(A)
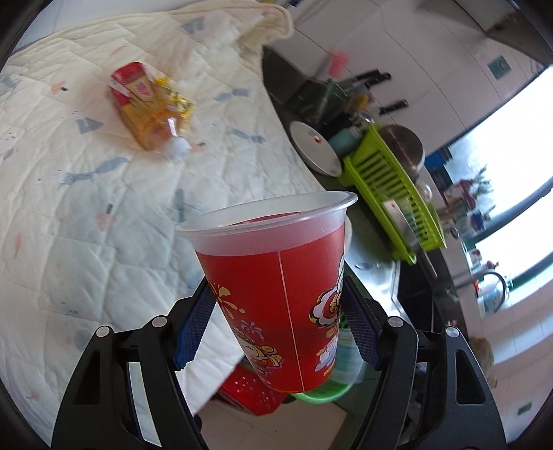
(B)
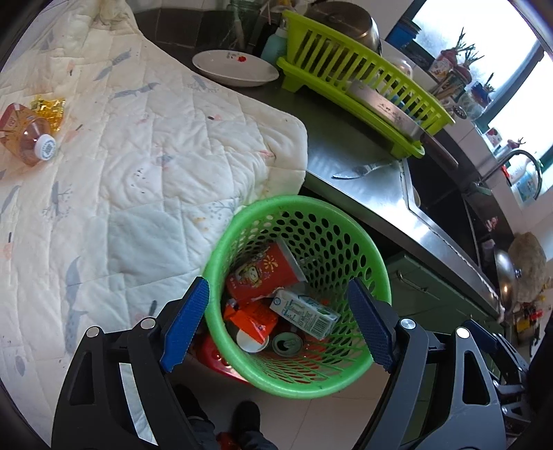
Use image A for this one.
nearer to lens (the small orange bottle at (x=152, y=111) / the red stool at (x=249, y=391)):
The small orange bottle
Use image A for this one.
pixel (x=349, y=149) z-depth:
0.611m
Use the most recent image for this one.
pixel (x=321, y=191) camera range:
0.318m
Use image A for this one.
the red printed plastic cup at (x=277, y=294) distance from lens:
0.081m
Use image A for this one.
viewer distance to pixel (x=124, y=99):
0.189m
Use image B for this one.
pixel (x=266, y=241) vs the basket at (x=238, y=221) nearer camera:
The basket at (x=238, y=221)
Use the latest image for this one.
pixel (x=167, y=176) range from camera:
0.202m
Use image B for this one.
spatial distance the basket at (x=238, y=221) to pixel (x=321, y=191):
0.137m
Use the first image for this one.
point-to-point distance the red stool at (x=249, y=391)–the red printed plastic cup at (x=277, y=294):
0.547m
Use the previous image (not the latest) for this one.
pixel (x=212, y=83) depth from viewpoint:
0.353m
